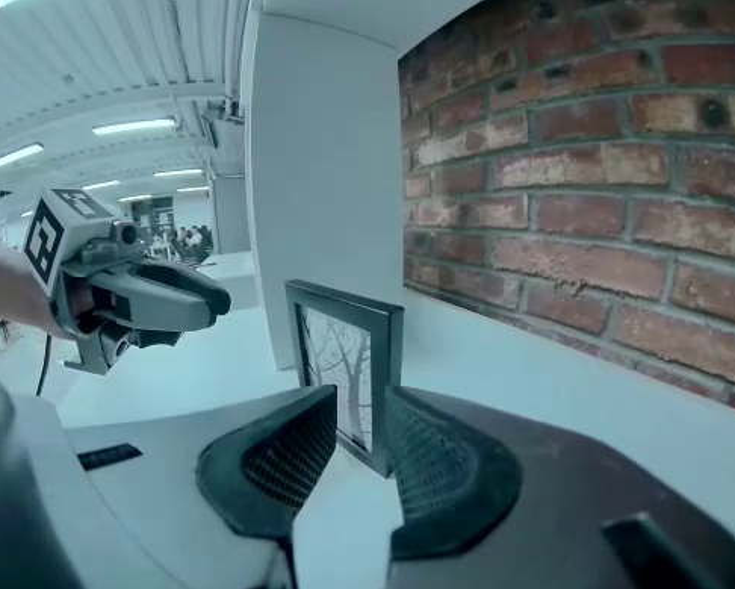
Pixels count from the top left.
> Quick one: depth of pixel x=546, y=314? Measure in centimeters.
27.3
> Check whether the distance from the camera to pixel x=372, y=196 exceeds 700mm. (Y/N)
N
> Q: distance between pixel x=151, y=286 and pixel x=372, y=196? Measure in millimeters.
290
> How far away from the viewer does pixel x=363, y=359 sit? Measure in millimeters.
148
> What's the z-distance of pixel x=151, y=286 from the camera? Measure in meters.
0.129
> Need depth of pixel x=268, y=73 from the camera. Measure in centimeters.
19.6
